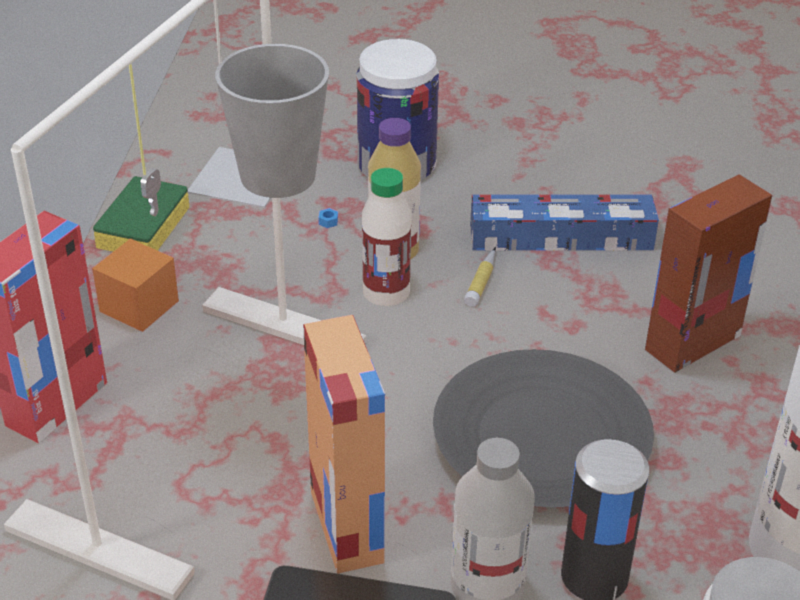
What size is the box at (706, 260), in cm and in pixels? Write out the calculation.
True span ≈ 17.9 cm
Edges: (682, 368), (725, 181)
Span in the image = √((725 − 682)² + (368 − 181)²) = 192 px
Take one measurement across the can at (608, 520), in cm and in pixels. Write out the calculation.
True span ≈ 5.2 cm
Edges: (568, 515), (638, 525)
Span in the image = √((638 − 568)² + (525 − 515)²) = 71 px
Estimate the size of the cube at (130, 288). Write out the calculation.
True span ≈ 8.6 cm
Edges: (103, 312), (169, 256)
Span in the image = √((169 − 103)² + (312 − 256)²) = 87 px
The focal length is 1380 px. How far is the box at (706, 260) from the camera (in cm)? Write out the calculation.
Depth = focal length × true span / span in the image = 1380 × 17.9 / 192 = 128.7 cm
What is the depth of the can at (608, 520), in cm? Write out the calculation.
Depth = focal length × true span / span in the image = 1380 × 5.2 / 71 = 101.1 cm
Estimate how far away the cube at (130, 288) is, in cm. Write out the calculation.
Depth = focal length × true span / span in the image = 1380 × 8.6 / 87 = 136.4 cm
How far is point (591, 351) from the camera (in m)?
1.28
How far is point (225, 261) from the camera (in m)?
1.38
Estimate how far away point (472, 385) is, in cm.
123.0
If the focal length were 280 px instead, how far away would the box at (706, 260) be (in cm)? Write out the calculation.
Depth = focal length × true span / span in the image = 280 × 17.9 / 192 = 26.1 cm
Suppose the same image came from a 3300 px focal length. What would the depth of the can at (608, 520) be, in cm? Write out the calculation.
Depth = focal length × true span / span in the image = 3300 × 5.2 / 71 = 241.7 cm
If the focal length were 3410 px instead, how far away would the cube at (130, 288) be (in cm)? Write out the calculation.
Depth = focal length × true span / span in the image = 3410 × 8.6 / 87 = 337.1 cm
